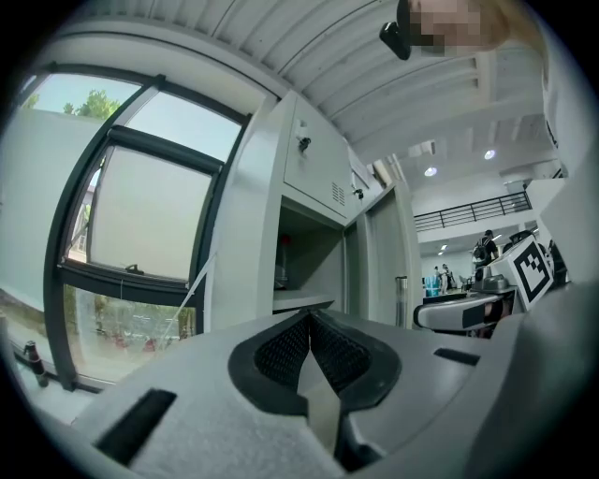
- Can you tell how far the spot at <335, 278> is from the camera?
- 44.5 cm
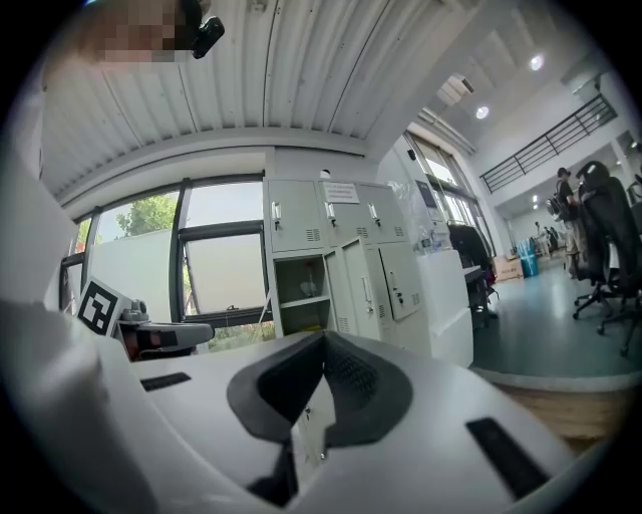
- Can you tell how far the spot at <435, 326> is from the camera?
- 80.2 cm
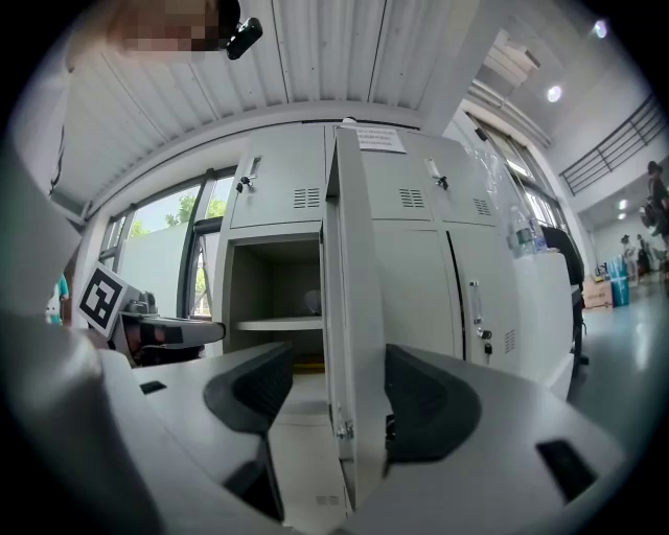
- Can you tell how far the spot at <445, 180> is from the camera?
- 38.5 cm
